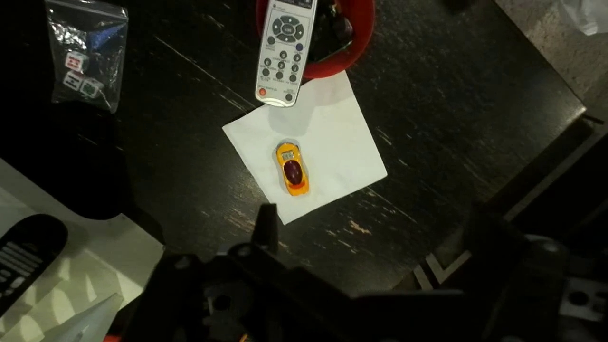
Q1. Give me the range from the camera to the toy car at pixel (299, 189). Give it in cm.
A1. 46.2 cm

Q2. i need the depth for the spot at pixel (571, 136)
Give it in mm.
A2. 878 mm

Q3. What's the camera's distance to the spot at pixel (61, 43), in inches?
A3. 14.9 in

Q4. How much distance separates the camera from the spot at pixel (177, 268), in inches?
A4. 4.1 in

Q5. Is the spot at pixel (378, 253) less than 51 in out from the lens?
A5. Yes

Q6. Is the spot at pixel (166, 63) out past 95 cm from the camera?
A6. No

